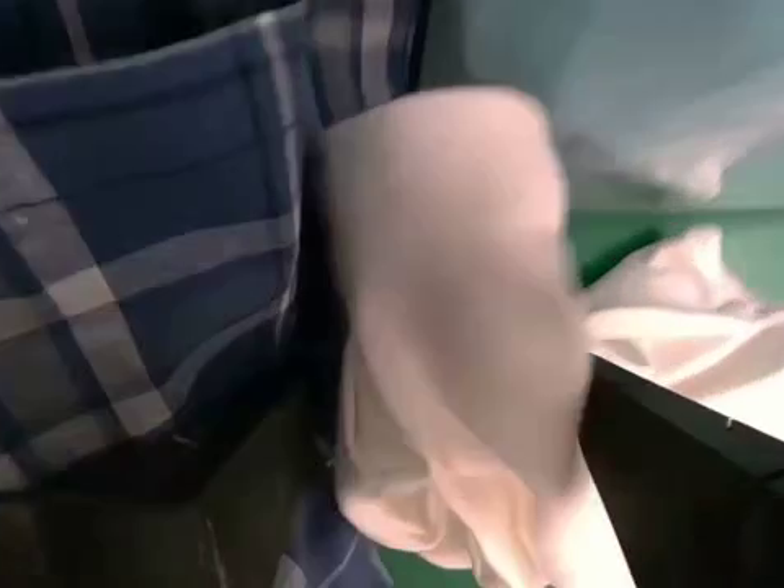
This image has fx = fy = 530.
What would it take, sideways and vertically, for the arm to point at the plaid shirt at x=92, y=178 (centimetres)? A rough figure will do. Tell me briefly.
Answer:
Shift 4 cm left and 5 cm up.
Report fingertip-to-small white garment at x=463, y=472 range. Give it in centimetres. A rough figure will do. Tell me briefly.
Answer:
Approximately 2 cm.
